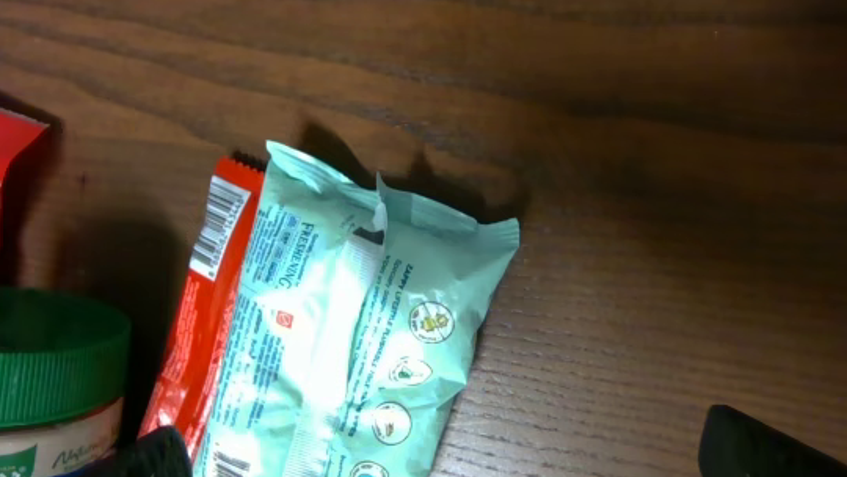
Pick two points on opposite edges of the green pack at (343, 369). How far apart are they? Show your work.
True span ≈ 7.0 cm
Endpoints: (231, 334), (450, 404)
Apparent span = √((450 - 231)² + (404 - 334)²) = 230 px
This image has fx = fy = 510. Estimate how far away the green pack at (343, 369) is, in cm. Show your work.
Distance = focal length × true span / apparent span = 510 × 7.0 / 230 = 15.5 cm
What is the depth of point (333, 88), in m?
0.166
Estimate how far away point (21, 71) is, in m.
0.196
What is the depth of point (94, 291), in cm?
19.7
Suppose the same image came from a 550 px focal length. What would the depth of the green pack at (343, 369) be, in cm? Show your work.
Distance = focal length × true span / apparent span = 550 × 7.0 / 230 = 16.7 cm
